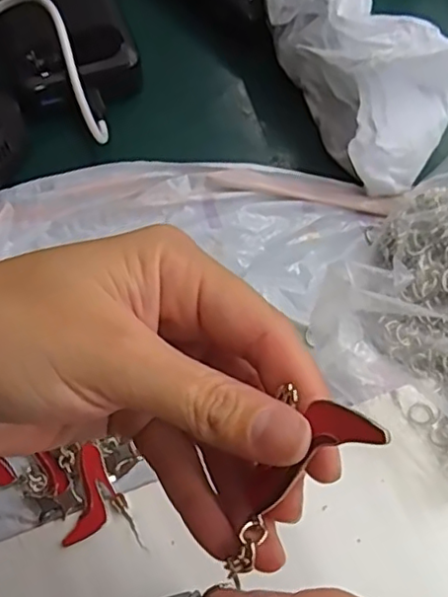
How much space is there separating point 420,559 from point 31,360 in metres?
0.212

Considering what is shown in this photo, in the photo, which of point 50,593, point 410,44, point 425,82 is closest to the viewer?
point 50,593

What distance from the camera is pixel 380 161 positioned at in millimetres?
325

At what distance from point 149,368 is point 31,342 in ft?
0.099

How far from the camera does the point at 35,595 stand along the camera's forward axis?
0.834 feet

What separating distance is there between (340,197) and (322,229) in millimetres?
20

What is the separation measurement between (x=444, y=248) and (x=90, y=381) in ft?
0.744

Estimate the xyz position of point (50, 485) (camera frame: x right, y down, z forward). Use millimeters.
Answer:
(-82, 89, 277)

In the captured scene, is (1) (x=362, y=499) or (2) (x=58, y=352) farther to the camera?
(1) (x=362, y=499)

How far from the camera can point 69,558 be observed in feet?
0.864

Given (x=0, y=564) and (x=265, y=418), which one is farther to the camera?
(x=0, y=564)

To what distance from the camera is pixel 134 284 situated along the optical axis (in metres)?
0.170

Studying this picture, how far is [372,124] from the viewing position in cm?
32.2

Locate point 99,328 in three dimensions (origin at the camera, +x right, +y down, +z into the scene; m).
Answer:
(-0.032, 0.008, 0.155)

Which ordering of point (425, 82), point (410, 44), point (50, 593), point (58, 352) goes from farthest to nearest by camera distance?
point (425, 82) > point (410, 44) > point (50, 593) > point (58, 352)

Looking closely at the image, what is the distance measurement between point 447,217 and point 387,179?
0.037 m

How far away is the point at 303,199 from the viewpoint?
0.348 m

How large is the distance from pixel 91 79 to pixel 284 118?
11.2cm

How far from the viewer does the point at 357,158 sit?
1.057 feet

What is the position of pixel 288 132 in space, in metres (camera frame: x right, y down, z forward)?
(0.038, -0.094, 0.379)

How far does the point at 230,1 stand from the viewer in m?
0.387

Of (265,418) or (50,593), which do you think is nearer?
(265,418)

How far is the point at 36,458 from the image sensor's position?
0.281 metres
